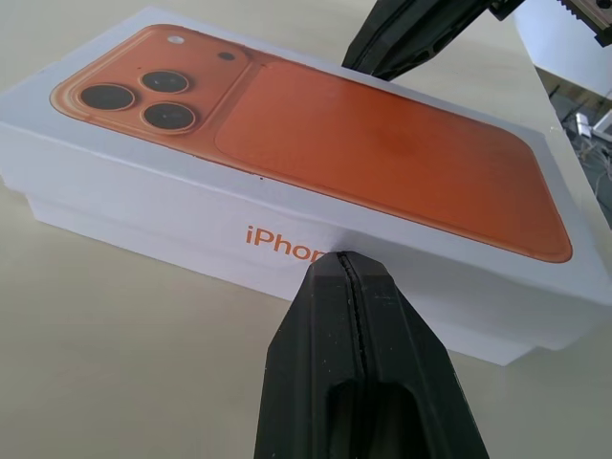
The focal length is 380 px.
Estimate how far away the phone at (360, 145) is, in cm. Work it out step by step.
Real size ≈ 15.8 cm
Edge pixels: (94, 61), (555, 207)
Size in pixels = √((555 - 94)² + (207 - 61)²) = 484 px
Distance from the camera = focal length × real size / size in pixels = 380 × 15.8 / 484 = 12.4 cm
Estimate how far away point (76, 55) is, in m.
0.12
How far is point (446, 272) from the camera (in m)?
0.10
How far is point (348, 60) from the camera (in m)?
0.16
